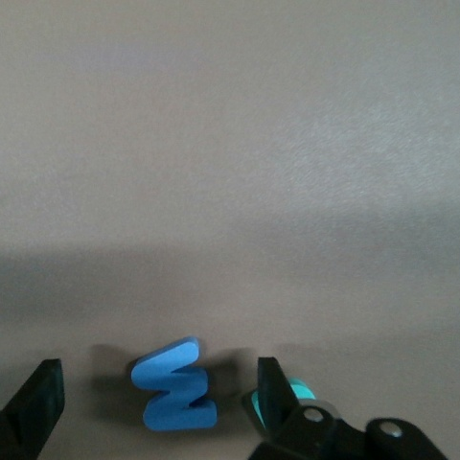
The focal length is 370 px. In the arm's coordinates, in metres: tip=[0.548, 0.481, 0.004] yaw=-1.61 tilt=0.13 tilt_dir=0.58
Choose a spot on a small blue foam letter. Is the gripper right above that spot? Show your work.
Small blue foam letter: at (179, 407)
Going straight down, the gripper lands at: (160, 366)
Error right in the picture ≈ 0.008 m
Error up in the picture ≈ -0.019 m
Picture right, in the arm's axes = (cos(yaw), sin(yaw)) = (cos(-1.61), sin(-1.61)) = (-0.039, -0.999)
Picture up, in the arm's axes = (-sin(yaw), cos(yaw)) = (0.999, -0.039)
Move = error right × picture right + error up × picture up = 0.008 × (-0.039, -0.999) + (-0.019) × (0.999, -0.039) = (-0.019, -0.007) m
Goal = tip + move = (0.548, 0.481) + (-0.019, -0.007) = (0.529, 0.474) m
Length of the move = √((-0.019)² + (-0.007)²) = 0.02025 m
Lined up (within 0.02 m)? 0.02025 ≥ 0.02, so no
